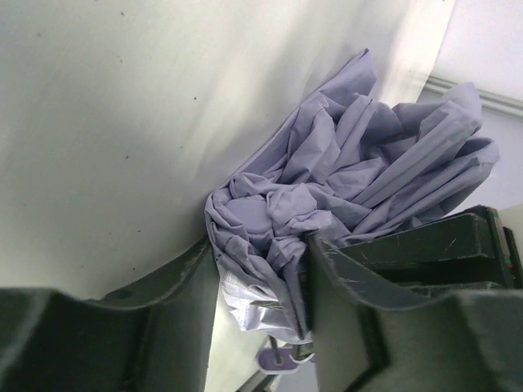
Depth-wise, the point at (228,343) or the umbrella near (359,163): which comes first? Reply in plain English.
I'd say the umbrella near (359,163).
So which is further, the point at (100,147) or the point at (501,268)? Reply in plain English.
The point at (501,268).
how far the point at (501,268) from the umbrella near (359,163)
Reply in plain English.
9.1 cm or so.
